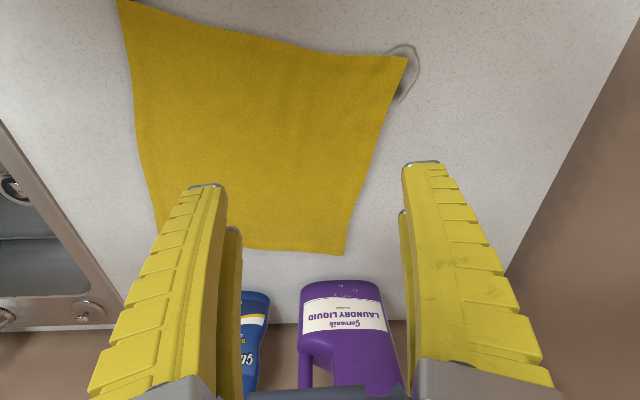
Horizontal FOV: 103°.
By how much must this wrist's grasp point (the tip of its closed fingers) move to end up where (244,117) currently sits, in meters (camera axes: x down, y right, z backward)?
(-0.113, -0.097, -0.188)

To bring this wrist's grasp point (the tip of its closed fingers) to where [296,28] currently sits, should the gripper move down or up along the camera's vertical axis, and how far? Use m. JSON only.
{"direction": "up", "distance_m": 0.198}

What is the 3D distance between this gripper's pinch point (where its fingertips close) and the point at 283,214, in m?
0.279

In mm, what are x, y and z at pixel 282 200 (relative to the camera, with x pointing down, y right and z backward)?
(1, -59, -405)

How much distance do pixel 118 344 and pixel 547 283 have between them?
0.633 m

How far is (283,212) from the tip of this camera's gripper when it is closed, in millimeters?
277

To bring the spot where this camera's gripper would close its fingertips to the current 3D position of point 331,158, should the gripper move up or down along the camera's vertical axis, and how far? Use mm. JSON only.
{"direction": "up", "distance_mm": 65}

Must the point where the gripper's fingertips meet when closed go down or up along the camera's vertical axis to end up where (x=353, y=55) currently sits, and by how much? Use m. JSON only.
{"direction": "up", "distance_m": 0.174}

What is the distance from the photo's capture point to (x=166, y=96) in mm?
319

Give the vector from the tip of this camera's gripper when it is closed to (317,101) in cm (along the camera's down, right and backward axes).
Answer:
(-13.1, -0.1, -17.9)

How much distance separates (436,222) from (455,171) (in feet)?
1.125

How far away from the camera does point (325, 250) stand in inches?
18.18

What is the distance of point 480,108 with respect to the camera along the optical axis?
33.9cm

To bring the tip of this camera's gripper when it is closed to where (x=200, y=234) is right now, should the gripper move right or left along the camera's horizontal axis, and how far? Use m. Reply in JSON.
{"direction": "left", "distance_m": 0.045}

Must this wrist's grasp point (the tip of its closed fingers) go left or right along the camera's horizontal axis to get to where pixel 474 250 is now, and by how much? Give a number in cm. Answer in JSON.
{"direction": "right", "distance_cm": 4.9}

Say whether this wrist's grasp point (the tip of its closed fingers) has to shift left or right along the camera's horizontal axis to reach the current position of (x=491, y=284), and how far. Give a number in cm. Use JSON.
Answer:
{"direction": "right", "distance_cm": 4.7}

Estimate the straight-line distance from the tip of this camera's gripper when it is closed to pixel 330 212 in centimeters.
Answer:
27.3

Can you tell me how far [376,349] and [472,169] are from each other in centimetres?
31.2

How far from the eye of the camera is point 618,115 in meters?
0.353

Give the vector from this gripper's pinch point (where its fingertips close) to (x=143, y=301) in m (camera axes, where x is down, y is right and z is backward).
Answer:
(0.025, -0.050, 0.071)
